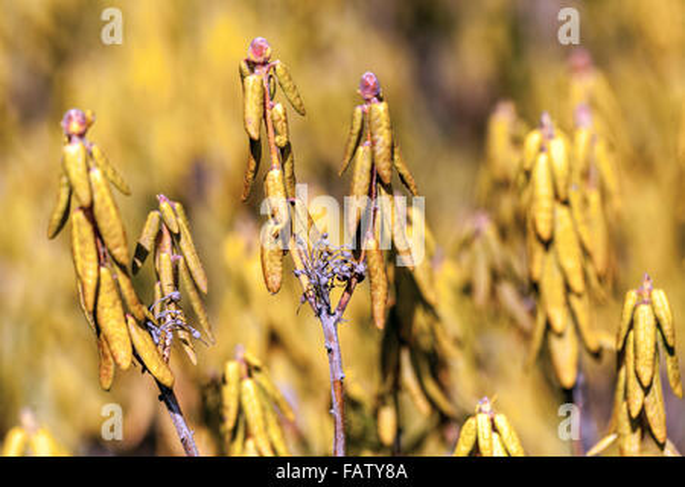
width of the plant stem at pixel (178,420)?
=> 0.3 cm
What's the distance to the plant stem at pixel (178,420) from the camera position?
=> 38.2 cm
